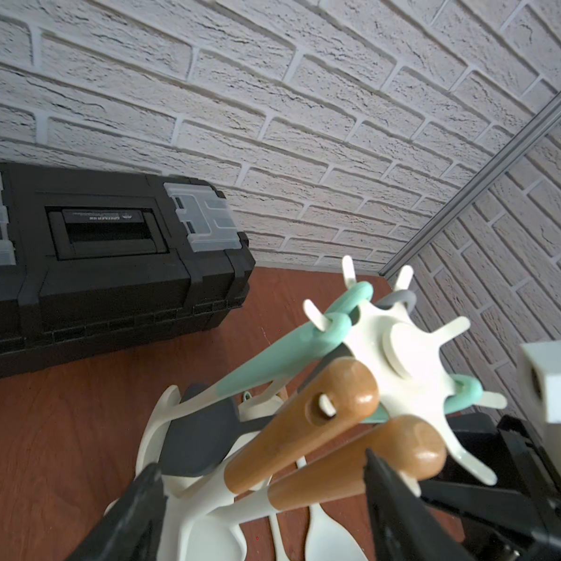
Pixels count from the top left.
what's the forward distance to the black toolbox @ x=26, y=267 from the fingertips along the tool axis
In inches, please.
9.3

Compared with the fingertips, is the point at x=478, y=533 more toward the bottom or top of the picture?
bottom

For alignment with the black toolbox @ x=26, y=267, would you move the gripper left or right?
left

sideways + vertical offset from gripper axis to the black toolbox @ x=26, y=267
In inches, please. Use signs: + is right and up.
(-9.7, -1.4)

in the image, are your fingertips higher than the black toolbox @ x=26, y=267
no

